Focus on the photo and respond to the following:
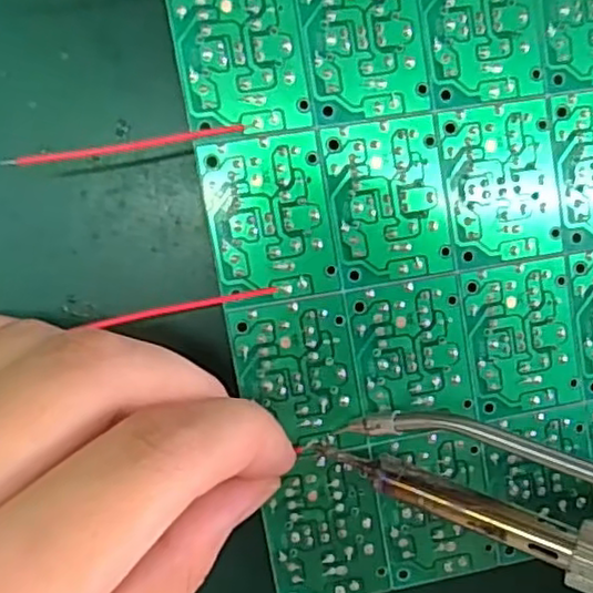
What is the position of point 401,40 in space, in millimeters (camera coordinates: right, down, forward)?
(23, -54, 155)

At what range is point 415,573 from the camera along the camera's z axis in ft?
0.531

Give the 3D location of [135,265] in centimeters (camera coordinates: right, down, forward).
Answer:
(-3.5, -0.7, 17.1)

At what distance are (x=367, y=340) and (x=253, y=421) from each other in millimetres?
37

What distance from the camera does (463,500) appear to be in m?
0.140

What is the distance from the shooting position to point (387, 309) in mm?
159

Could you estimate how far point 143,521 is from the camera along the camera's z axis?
111 mm

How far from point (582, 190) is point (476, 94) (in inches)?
1.26

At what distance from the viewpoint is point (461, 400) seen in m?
0.160

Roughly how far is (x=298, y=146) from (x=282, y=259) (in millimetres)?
24

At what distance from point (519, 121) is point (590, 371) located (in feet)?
0.193

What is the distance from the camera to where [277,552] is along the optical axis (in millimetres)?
161

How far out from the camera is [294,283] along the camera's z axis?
6.22 inches

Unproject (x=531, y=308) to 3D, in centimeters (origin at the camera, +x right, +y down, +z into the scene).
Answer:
(5.3, 0.3, 15.9)

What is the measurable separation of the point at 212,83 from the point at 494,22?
0.061m

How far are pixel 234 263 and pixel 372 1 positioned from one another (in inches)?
2.43

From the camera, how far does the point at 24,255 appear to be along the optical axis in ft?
0.559

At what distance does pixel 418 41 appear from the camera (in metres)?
0.155
